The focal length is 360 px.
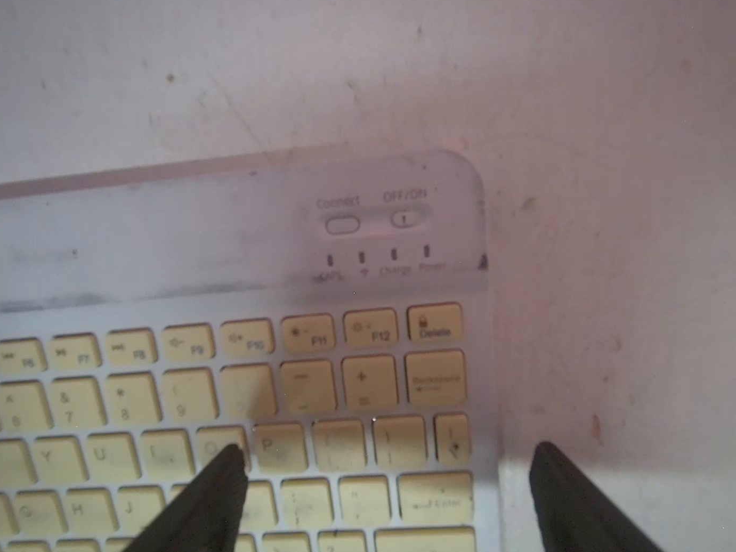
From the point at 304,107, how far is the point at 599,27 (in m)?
0.072

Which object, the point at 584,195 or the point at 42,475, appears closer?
the point at 584,195

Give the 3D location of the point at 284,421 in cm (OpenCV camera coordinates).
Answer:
(-2.4, 4.0, 11.0)

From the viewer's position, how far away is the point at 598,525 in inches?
2.72

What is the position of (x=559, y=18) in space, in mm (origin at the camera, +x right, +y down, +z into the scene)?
(45, -56, 79)

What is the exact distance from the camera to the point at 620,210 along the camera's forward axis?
8.5 cm

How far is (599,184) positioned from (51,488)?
0.183m

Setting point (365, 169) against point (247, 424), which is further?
point (247, 424)

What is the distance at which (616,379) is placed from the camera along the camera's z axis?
0.311 ft

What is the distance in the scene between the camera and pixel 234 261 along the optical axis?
10.0cm

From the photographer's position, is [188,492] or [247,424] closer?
[188,492]

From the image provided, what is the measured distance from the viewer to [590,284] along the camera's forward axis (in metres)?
0.090

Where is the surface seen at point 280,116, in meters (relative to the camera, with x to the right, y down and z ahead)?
(-0.022, -0.038, 0.091)

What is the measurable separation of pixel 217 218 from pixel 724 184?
12.8 cm

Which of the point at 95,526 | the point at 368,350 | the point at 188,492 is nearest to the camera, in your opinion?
the point at 188,492

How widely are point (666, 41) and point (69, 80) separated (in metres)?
0.146

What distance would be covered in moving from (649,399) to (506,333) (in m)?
0.043

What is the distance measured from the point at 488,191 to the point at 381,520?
3.82 inches

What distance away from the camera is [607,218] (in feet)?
0.283

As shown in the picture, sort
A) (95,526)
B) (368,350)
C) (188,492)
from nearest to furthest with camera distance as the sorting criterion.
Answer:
(188,492) → (368,350) → (95,526)

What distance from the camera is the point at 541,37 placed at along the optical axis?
0.080 meters

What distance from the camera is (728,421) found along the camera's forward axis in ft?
0.308

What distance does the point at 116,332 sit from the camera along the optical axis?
0.108 m
